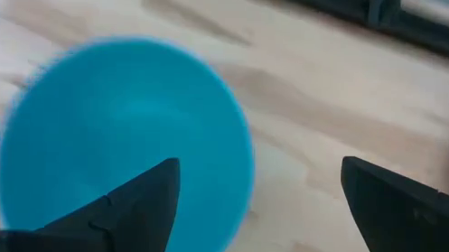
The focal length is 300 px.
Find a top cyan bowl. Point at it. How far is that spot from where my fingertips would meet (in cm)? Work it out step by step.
Where the fingertips would meet: at (262, 167), depth ~ 10.9 cm
Top cyan bowl: at (128, 107), depth ~ 21.6 cm
Ahead = object depth - fingertip depth = 21.6 - 10.9 = 10.7 cm
Right of the fingertips ~ -8.8 cm
Down from the fingertips ~ -2.6 cm
Distance = sqrt(ahead**2 + right**2 + down**2) = sqrt(10.7**2 + (-8.8)**2 + (-2.6)**2) = 14.1 cm
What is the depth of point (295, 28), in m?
0.249
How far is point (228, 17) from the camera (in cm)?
25.1
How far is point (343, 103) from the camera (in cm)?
24.3
